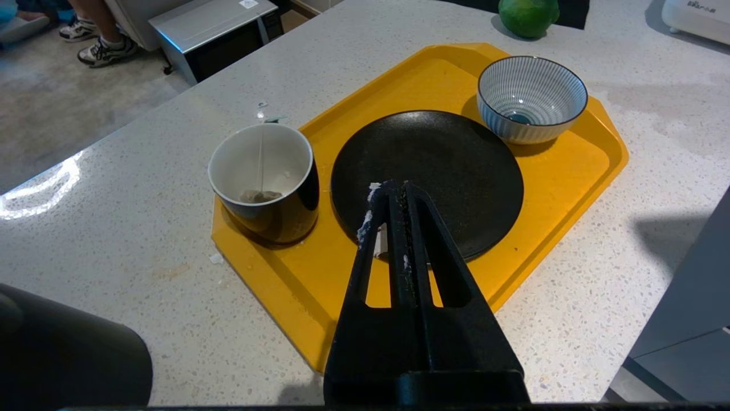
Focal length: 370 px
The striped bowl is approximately 12 centimeters in width.
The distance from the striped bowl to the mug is 33 centimeters.
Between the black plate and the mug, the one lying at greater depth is the black plate.
